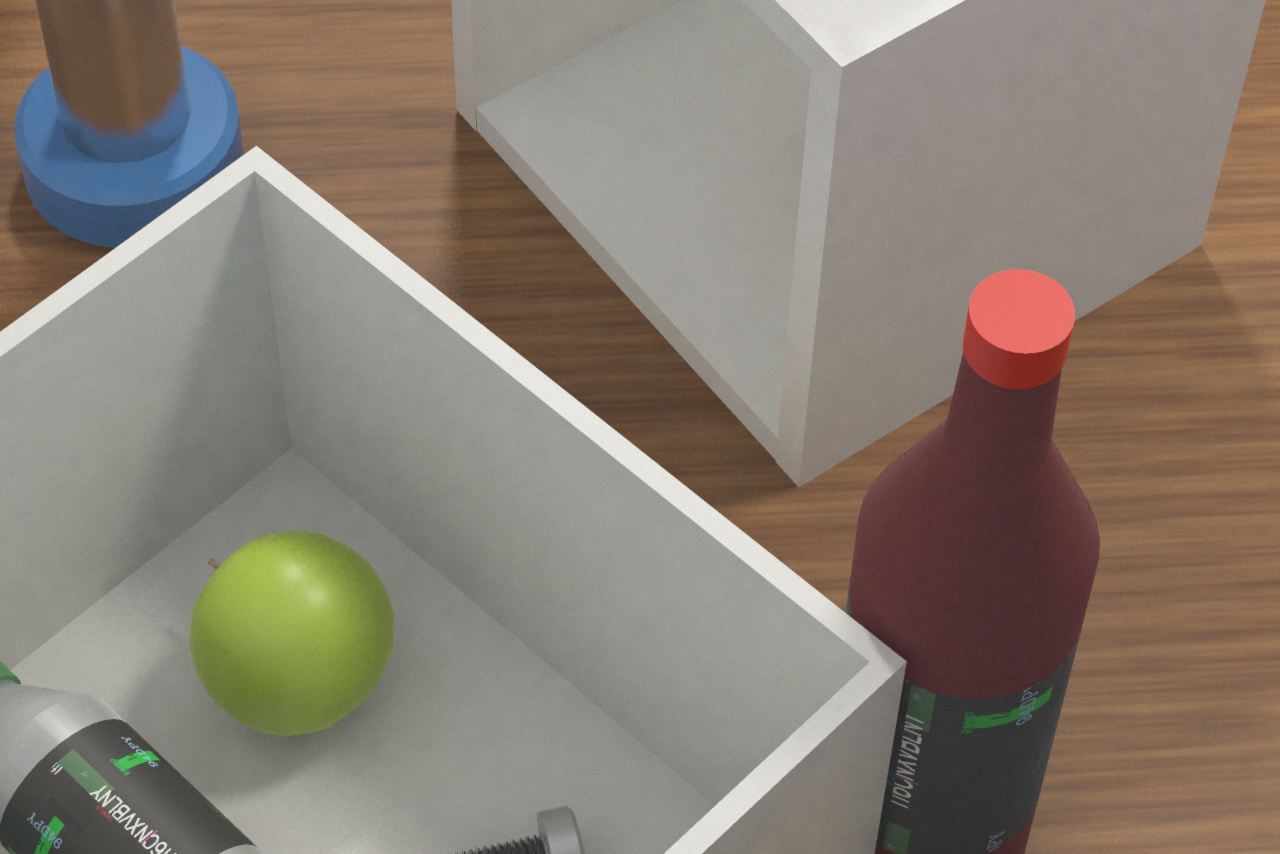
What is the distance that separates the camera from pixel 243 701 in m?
1.076

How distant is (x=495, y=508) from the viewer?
1085 millimetres

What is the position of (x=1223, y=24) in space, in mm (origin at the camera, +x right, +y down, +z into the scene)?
(218, -150, 1139)

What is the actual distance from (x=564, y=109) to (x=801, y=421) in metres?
0.204

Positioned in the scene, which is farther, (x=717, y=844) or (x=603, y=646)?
(x=603, y=646)

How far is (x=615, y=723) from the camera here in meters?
1.125

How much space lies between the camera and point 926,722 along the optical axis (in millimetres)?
979

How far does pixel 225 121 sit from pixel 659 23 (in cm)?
19.5

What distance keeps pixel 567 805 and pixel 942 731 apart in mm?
179

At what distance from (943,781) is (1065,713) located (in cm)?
14.0

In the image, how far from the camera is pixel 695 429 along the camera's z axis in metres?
1.206

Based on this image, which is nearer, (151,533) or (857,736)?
(857,736)

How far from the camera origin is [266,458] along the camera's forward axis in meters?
1.184

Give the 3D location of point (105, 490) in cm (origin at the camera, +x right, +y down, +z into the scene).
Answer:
(-19.4, 2.3, 110.9)

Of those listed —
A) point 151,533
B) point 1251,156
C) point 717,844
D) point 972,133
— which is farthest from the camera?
point 1251,156

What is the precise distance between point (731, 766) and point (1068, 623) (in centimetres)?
17.1

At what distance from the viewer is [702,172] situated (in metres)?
1.264

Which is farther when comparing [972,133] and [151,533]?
[151,533]

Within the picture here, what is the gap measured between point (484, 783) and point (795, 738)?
20.9 cm

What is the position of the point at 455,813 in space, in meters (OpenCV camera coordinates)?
(-0.067, 0.140, 1.102)

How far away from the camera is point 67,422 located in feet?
3.490

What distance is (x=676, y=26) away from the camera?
1312 millimetres

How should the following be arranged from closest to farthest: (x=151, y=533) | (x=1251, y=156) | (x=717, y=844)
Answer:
(x=717, y=844) < (x=151, y=533) < (x=1251, y=156)
